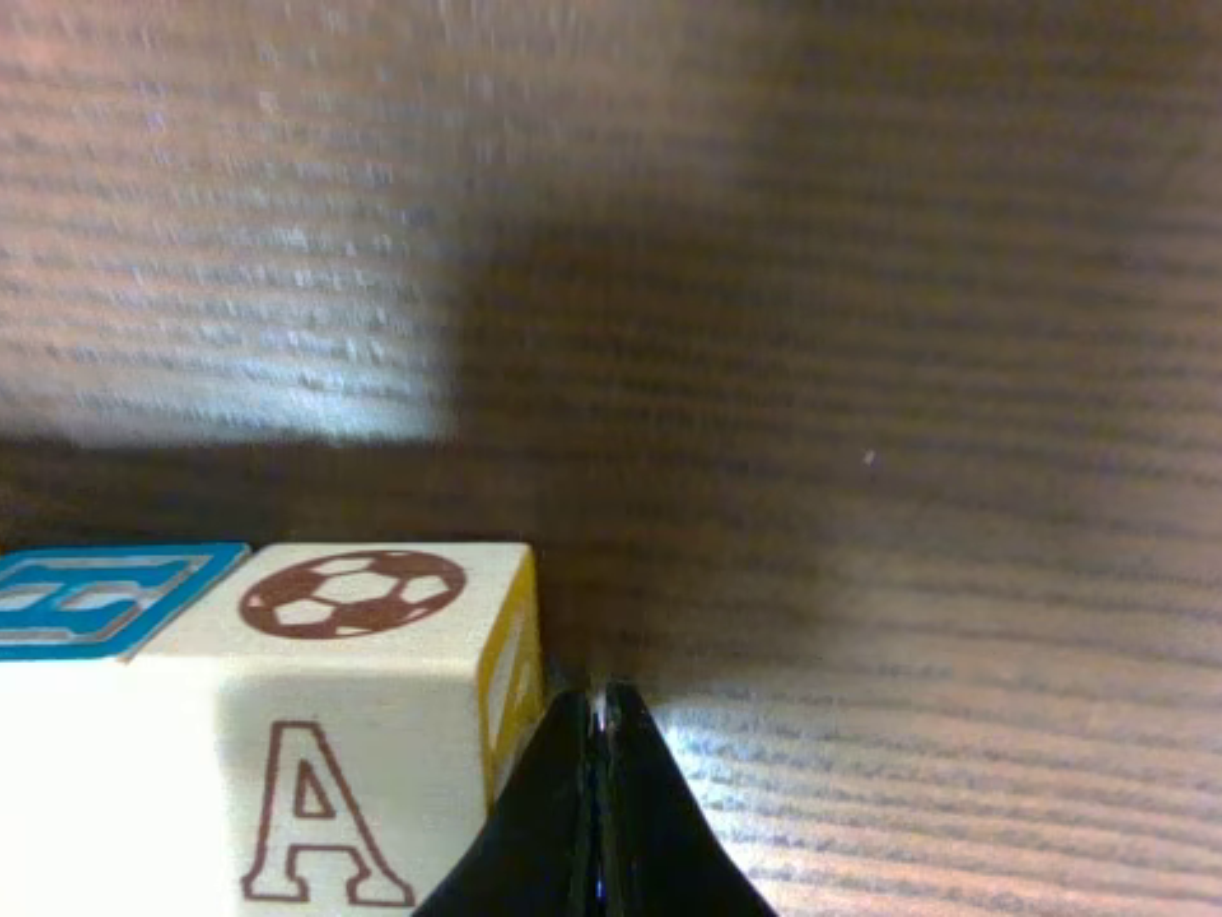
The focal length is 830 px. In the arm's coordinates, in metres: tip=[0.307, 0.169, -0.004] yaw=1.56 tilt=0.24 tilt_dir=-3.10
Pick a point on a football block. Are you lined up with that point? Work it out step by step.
Football block: pixel (103, 747)
Where the gripper would land: (577, 728)
Gap right in the image ≈ -0.040 m
Gap up in the image ≈ 0.015 m, ignoring height (the point only appears below the landing spot because of the viewpoint)
Image right, in the arm's axes = (cos(yaw), sin(yaw)) = (cos(1.56), sin(1.56)) = (0.011, 1.000)
Image up, in the arm's axes = (-sin(yaw), cos(yaw)) = (-1.000, 0.011)
Move = gap right × image right + gap up × image up = -0.040 × (0.011, 1.000) + 0.015 × (-1.000, 0.011) = (-0.015, -0.040) m
New position = tip + move = (0.307, 0.169) + (-0.015, -0.040) = (0.292, 0.129) m
Length of the move = √((-0.015)² + (-0.040)²) = 0.043 m
Lined up (within 0.02 m)? 0.043 ≥ 0.02, so no
